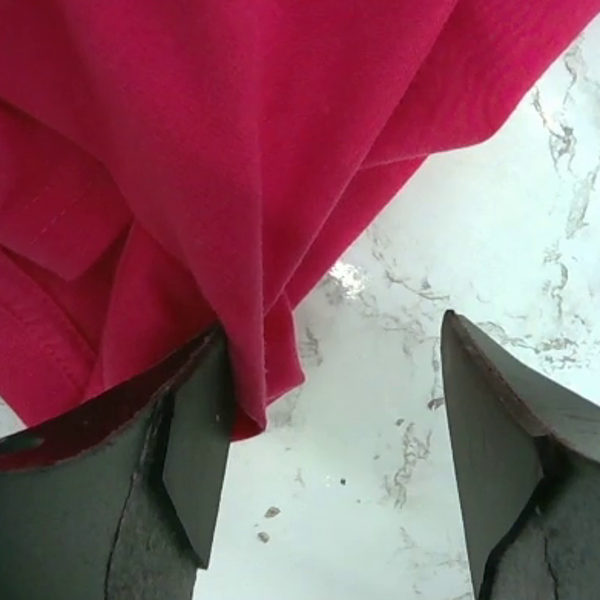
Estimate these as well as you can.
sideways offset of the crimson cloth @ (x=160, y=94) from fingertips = 3.4 centimeters left.
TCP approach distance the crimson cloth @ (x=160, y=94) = 1.6 centimeters.
